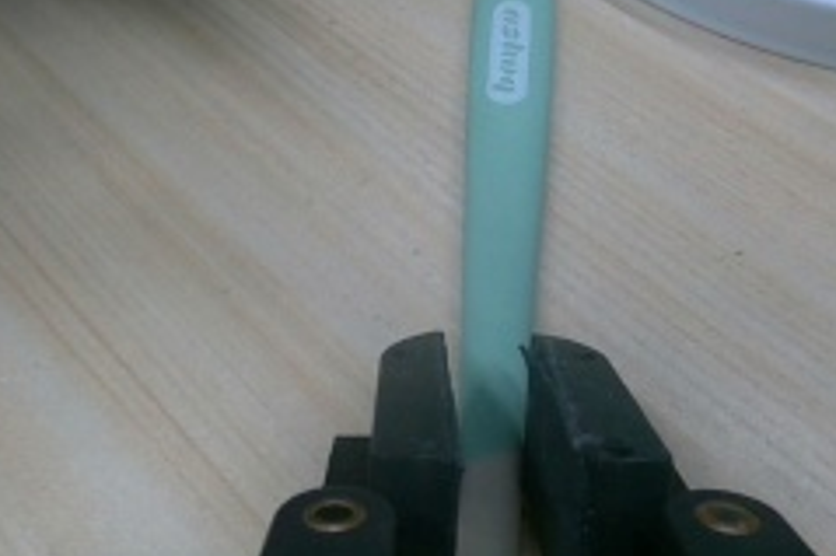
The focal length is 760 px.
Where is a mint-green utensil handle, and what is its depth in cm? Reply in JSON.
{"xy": [512, 43], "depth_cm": 13.8}
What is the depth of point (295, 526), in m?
0.064
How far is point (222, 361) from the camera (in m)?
0.124
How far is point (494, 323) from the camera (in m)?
0.103
